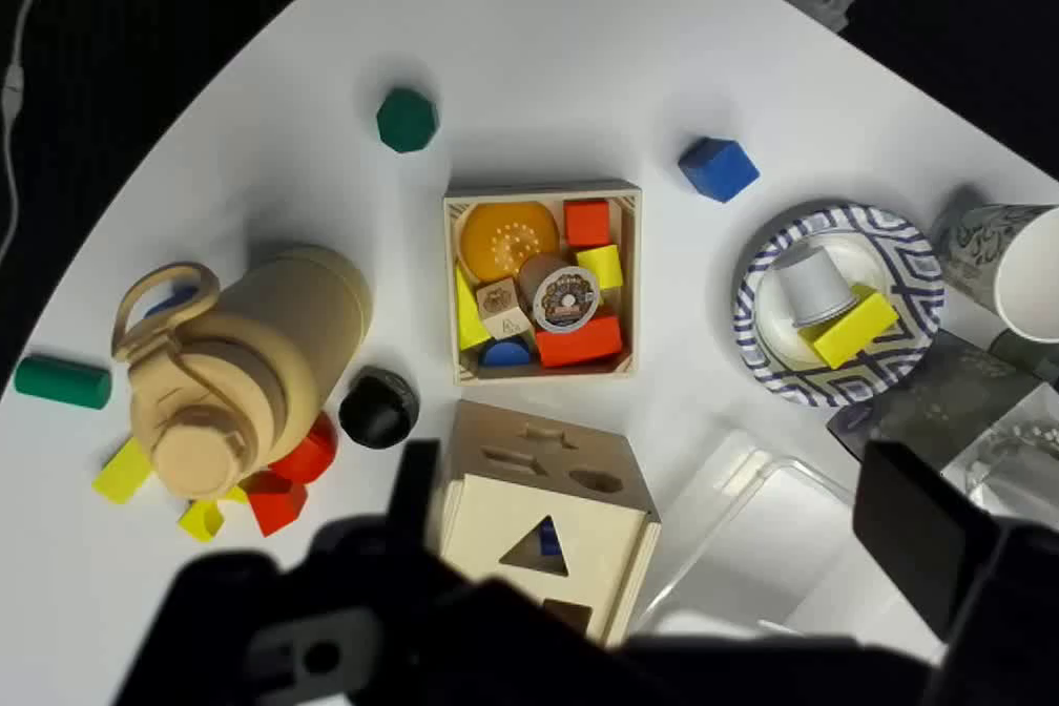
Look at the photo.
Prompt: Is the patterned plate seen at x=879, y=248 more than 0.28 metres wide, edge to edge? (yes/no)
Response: no

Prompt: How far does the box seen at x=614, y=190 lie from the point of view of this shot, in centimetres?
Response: Estimated at 50.6 centimetres.

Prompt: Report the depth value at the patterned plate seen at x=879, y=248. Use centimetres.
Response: Its depth is about 56.8 centimetres.

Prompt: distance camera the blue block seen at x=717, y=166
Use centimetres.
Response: 49.9 centimetres or so.

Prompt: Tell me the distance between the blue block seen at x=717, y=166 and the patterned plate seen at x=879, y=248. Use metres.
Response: My estimate is 0.161 metres.

